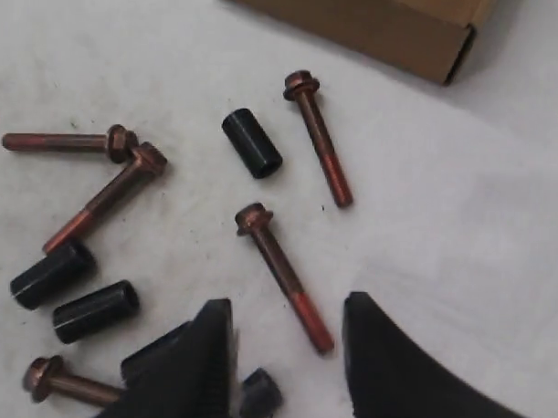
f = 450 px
The estimated depth of point 38,115 from the camera is 24.9cm.
The camera depth at point 537,327 is 19.5cm.
Point 201,189 and point 537,327 sit about 16.6cm from each other.
Comparing point 178,361 and point 107,333, the smaller distance from the camera belongs to point 178,361.
Measured point to point, point 178,361 and point 408,49 are 19.4cm apart.
The distance from the camera to point 265,315 is 20.9cm.
